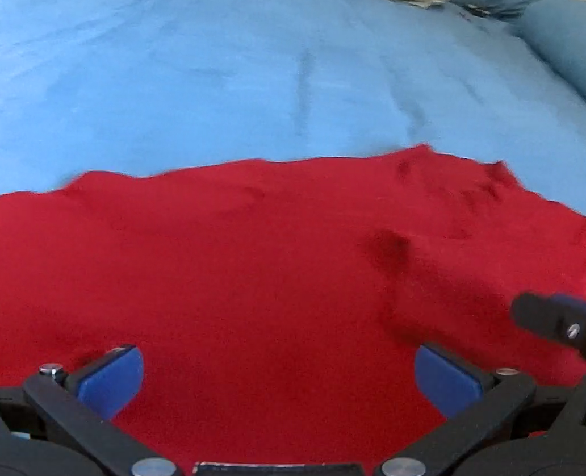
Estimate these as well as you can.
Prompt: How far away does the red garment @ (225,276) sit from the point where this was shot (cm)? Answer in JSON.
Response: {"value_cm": 21.2}

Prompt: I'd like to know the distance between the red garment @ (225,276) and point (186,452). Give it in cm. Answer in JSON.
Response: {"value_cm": 9.2}

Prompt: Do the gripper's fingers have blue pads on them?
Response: Yes, there are blue pads on the gripper's fingers.

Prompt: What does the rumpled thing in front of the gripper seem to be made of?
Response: soft fabric

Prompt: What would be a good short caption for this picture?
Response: Red cloth on a blue cover

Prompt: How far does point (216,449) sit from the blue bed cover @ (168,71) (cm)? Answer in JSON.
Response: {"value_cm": 35.5}

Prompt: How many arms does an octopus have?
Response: An octopus has eight arms.

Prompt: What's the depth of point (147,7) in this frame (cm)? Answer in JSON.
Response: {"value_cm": 53.9}

